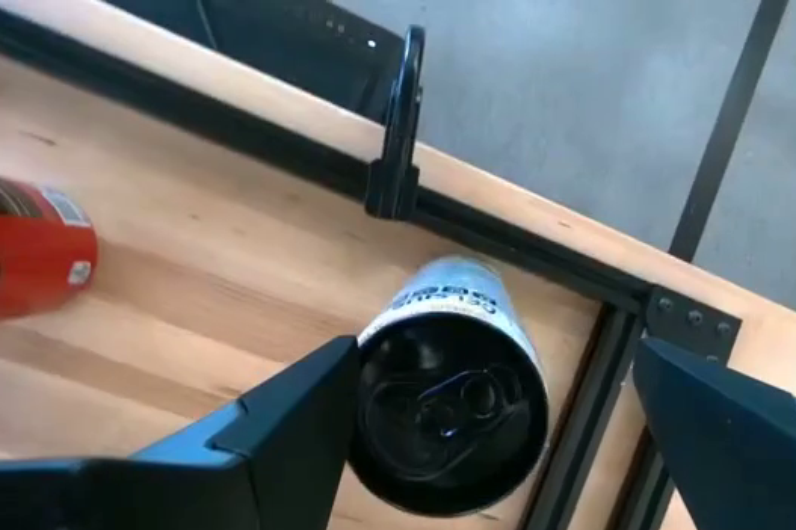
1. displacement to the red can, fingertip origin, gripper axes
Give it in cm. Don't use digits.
left: nineteen centimetres / up: zero centimetres / forward: ten centimetres
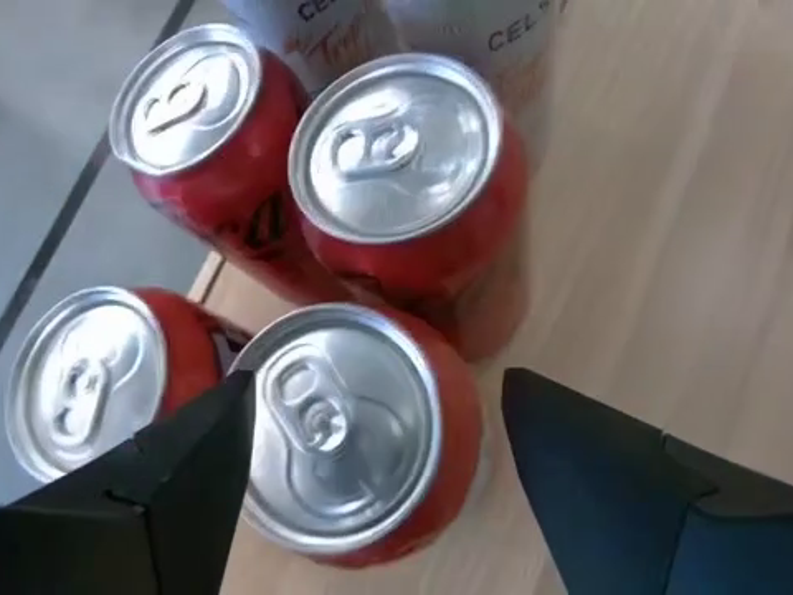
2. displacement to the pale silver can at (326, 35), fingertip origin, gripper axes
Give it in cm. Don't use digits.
left: one centimetre / up: eight centimetres / forward: thirteen centimetres
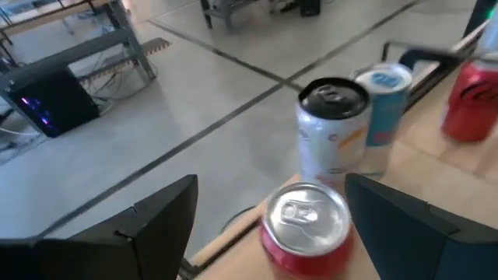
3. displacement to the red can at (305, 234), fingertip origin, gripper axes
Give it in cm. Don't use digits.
right: two centimetres / down: five centimetres / forward: three centimetres
